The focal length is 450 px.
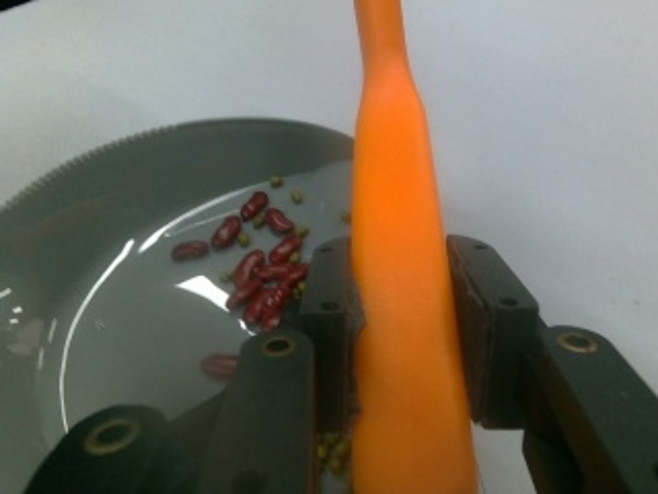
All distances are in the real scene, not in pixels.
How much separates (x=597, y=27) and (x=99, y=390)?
13.05 inches

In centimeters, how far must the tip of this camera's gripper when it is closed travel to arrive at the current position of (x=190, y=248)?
11.0

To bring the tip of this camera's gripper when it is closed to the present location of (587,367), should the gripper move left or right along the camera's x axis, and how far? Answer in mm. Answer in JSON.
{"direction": "right", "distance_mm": 20}

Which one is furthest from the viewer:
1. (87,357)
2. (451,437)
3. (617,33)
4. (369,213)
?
(617,33)

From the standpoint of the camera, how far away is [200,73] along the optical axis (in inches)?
11.04

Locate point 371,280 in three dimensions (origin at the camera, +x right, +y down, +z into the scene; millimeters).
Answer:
(9, 7, 94)

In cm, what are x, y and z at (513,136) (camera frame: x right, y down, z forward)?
(9.3, -5.5, 21.8)

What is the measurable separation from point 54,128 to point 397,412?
0.866ft

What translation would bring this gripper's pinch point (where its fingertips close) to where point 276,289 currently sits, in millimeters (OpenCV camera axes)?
(-36, 10, 63)

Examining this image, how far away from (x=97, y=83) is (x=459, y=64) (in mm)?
222

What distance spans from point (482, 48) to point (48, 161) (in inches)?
10.01

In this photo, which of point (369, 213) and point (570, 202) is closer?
point (369, 213)

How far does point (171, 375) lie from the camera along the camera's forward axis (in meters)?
0.161

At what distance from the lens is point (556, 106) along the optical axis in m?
0.229

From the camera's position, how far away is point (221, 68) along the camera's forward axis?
0.923ft

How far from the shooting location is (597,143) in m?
0.210

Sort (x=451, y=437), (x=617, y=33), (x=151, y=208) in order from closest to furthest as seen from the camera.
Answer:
(x=451, y=437) → (x=151, y=208) → (x=617, y=33)

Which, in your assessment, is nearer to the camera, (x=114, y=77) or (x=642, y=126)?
(x=642, y=126)

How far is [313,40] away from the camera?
0.292 metres

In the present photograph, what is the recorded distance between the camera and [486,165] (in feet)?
0.683

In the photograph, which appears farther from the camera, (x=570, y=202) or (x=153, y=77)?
(x=153, y=77)

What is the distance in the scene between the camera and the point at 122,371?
0.543 feet

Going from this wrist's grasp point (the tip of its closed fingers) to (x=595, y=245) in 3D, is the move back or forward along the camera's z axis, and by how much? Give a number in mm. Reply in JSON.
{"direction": "forward", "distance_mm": 63}

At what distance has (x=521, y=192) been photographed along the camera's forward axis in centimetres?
19.6

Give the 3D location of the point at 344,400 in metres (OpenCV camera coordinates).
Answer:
(0.003, 0.027, 0.078)

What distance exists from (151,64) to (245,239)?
0.170 m
